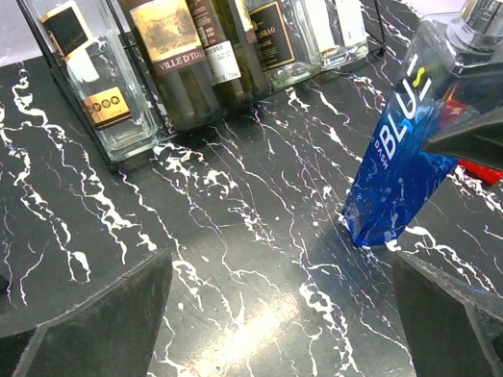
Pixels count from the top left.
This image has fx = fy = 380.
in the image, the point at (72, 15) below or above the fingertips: above
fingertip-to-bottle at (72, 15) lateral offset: left by 21.8 centimetres
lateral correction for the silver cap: right by 12.3 centimetres
